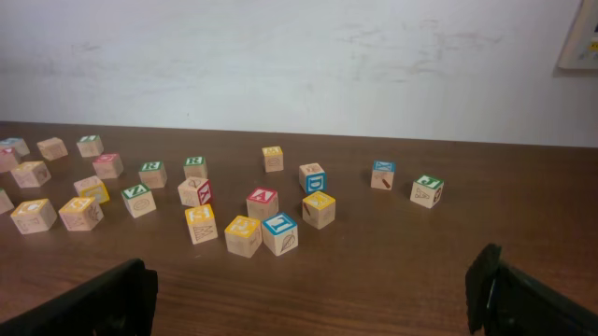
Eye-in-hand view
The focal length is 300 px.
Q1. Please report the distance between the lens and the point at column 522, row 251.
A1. ~13.3 inches.

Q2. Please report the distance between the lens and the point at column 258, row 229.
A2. ~13.3 inches.

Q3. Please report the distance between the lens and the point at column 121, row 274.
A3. ~3.0 inches.

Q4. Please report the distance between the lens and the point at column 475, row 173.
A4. ~19.4 inches.

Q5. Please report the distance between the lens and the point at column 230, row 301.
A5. ~11.3 inches.

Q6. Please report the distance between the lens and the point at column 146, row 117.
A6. ~27.1 inches.

